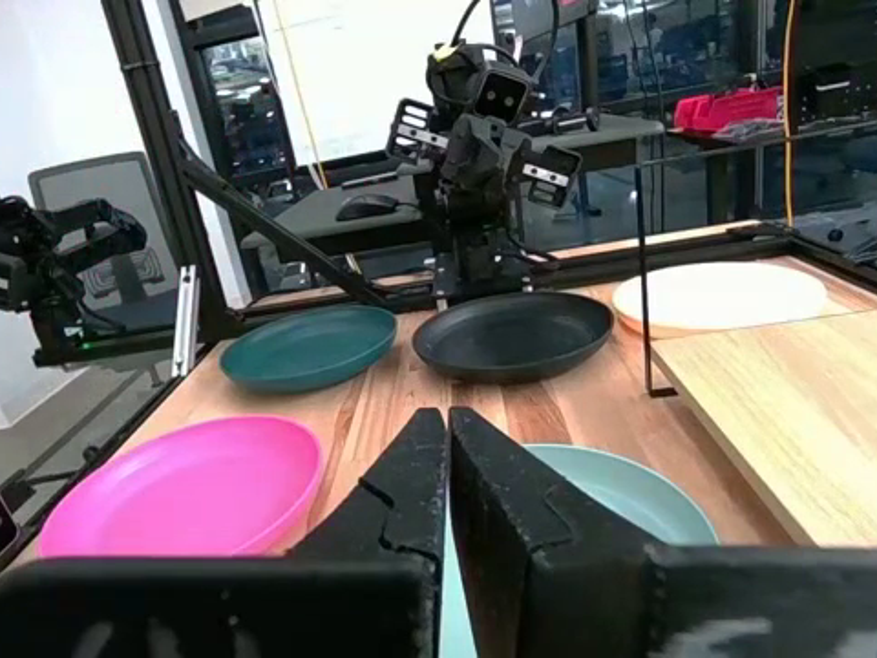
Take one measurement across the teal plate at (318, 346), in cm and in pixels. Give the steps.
Real size ≈ 19.3 cm
Opposite edges: (226, 372), (396, 329)
Apparent size = √((396 - 226)² + (372 - 329)²) = 175 px
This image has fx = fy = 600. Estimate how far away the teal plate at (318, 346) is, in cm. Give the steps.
Depth = focal length · real size / apparent size = 600 · 19.3 / 175 = 66.2 cm
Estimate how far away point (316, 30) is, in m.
3.194
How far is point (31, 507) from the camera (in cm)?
47.7
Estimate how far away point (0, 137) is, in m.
2.484
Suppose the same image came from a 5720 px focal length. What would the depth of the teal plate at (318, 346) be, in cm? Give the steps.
Depth = focal length · real size / apparent size = 5720 · 19.3 / 175 = 630.8 cm
